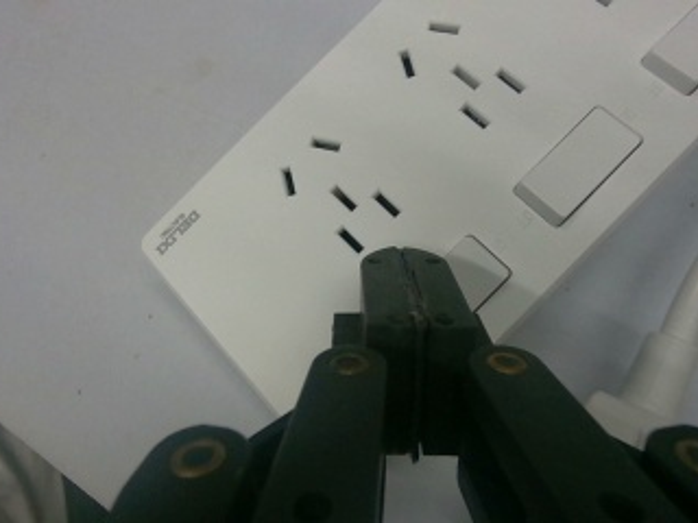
Looking at the picture, what's the actual width of the switch near (598, 144)? Report lengths in millimetres. Digits only.

13

So how far away from us is the power strip in this picture? Report lengths in millimetres. Digits only.

119

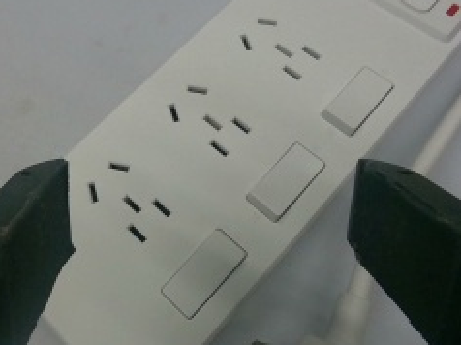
So how far away from us is the switch near (297, 169) in this picture? Report lengths in millimetres. Digits only.

156

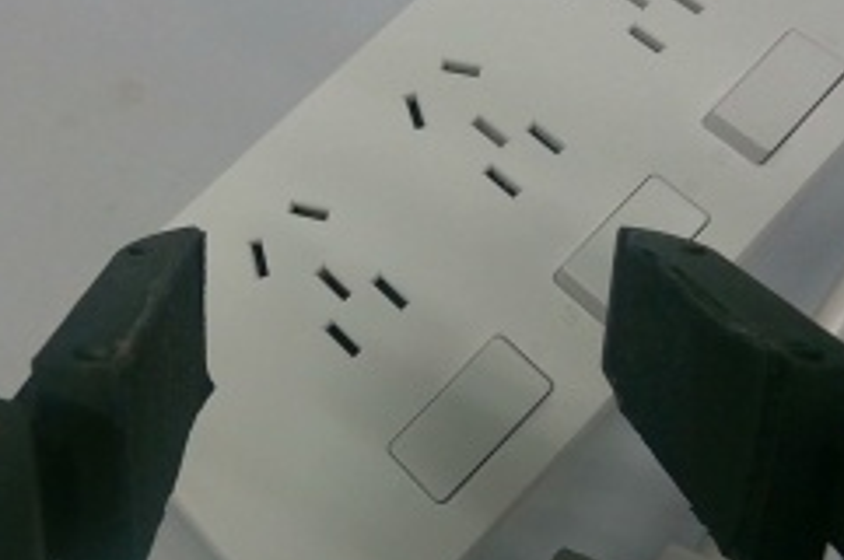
So how far away from us is the power strip near (635, 68) in this picture? Report lengths in millimetres. Digits only.

157

